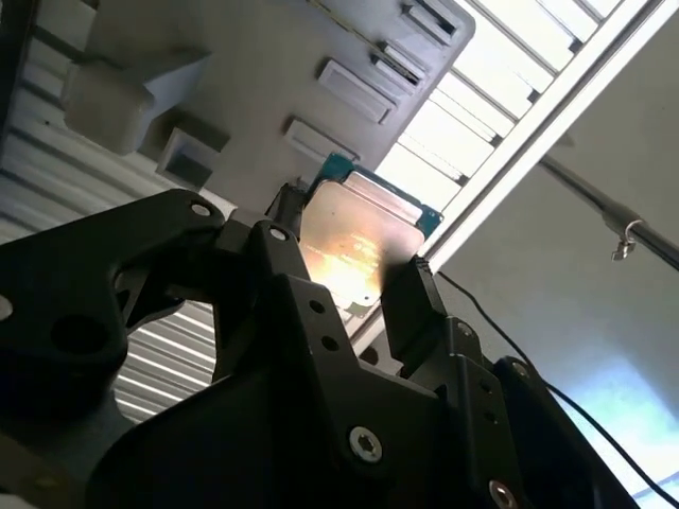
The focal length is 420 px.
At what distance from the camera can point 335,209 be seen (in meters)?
0.135

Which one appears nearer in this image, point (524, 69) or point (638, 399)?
point (524, 69)

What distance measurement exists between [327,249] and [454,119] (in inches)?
8.85

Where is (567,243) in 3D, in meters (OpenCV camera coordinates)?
(0.732, -0.033, 1.337)

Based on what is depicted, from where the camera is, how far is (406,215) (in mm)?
137

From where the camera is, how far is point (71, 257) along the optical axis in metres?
0.073

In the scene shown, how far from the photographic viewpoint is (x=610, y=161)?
120.1cm

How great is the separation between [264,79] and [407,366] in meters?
0.244

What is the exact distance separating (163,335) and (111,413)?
1.315 ft

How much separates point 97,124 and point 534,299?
151.7cm

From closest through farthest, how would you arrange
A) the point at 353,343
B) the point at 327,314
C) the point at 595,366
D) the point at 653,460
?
the point at 327,314 → the point at 353,343 → the point at 595,366 → the point at 653,460

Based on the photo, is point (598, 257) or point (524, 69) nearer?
point (524, 69)

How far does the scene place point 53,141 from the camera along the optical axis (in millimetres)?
323

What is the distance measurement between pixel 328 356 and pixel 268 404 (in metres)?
0.013

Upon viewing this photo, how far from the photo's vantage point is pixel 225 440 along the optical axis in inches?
2.46

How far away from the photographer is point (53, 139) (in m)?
0.322

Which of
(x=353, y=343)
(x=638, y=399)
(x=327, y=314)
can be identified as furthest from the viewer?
(x=638, y=399)

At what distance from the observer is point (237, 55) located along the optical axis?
28.8 centimetres

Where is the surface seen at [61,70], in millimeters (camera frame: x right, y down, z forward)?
(-198, -131, 296)

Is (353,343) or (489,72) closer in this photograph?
(489,72)

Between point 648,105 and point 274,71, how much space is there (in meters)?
1.237

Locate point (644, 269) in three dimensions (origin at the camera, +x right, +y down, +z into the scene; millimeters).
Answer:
(1033, 54, 1403)

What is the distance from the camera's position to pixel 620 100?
1110mm
